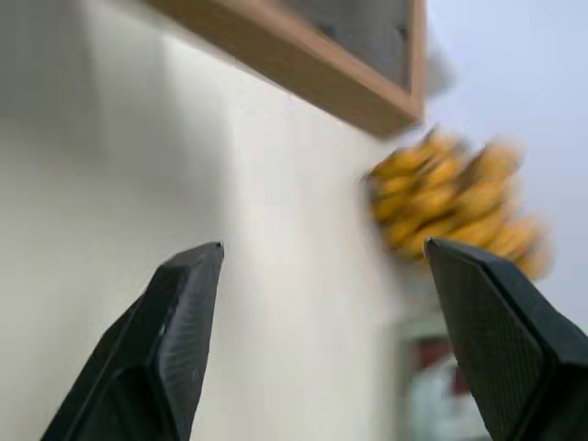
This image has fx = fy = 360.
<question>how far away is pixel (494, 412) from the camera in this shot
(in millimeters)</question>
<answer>Approximately 70 millimeters.</answer>
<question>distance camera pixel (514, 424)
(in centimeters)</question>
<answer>Approximately 6.5 centimeters.</answer>
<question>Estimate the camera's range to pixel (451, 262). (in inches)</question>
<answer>Approximately 3.5 inches.</answer>
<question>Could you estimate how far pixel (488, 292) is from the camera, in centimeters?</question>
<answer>Approximately 7.0 centimeters.</answer>
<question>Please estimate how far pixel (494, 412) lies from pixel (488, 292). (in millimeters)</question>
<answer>Approximately 23 millimeters.</answer>
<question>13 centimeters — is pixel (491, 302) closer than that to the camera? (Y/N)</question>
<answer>Y.</answer>
